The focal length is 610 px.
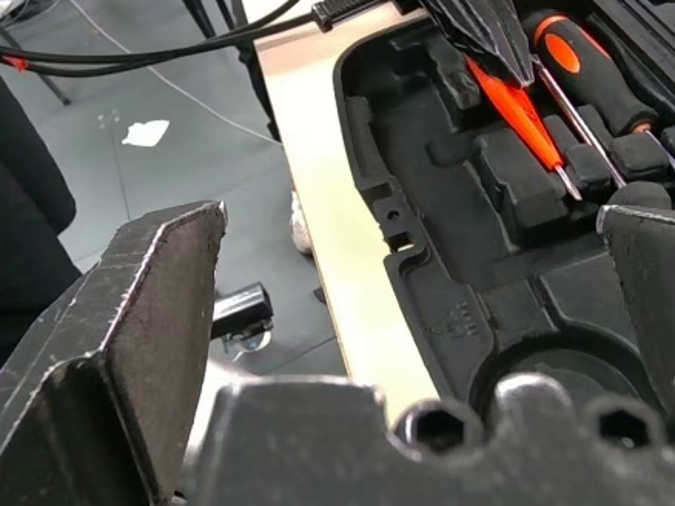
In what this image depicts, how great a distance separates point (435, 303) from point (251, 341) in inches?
37.60

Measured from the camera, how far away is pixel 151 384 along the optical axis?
0.07m

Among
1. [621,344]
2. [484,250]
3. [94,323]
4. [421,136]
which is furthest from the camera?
[421,136]

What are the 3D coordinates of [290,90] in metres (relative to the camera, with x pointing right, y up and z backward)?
(-0.026, 0.093, -0.343)

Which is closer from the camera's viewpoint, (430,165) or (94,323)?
(94,323)

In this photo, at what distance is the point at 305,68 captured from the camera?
1.154 ft

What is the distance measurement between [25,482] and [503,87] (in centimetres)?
24.8

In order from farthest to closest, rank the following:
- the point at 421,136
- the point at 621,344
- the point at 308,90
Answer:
the point at 308,90, the point at 421,136, the point at 621,344

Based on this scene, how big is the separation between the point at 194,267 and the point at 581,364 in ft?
0.50

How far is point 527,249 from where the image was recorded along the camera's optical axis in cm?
24.0

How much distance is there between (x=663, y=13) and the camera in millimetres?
271

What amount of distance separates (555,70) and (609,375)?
0.489 feet

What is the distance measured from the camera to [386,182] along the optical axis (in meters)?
0.25

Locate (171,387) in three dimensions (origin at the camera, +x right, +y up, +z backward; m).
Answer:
(-0.020, -0.016, -0.077)

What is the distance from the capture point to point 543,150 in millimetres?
244

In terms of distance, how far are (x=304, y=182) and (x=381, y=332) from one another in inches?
3.66

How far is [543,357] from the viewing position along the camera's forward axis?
0.672 feet

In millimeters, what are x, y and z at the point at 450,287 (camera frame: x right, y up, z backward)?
(41, -12, -221)

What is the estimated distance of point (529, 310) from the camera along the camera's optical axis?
0.21 metres

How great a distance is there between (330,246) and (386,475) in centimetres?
22.3

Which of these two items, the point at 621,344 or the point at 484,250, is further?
the point at 484,250

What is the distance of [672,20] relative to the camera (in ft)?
0.88
